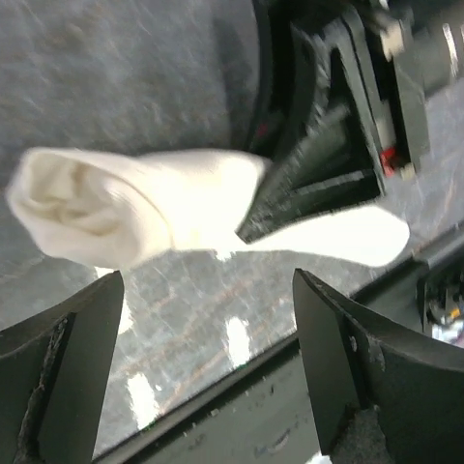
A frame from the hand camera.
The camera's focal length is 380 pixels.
Q: How far to the side of the end effector does the white cloth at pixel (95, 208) lie?
A: 4.2 centimetres to the left
Q: Report the depth value at the white cloth.
A: 14.3 centimetres
